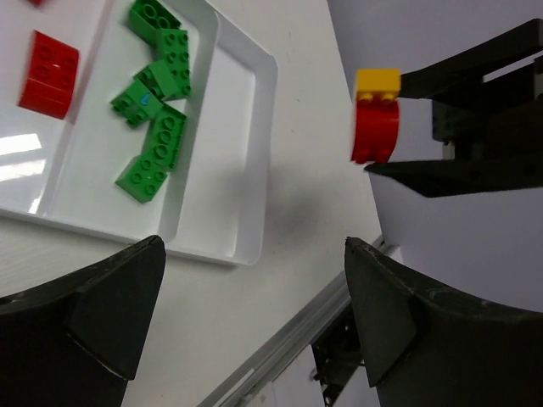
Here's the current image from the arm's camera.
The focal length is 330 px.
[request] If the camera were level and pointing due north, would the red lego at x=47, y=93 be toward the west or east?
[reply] west
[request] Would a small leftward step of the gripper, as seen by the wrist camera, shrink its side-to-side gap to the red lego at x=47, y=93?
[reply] yes
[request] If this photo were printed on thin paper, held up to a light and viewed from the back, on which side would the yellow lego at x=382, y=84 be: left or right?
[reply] left
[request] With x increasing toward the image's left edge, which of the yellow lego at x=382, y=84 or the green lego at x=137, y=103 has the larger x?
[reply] the green lego
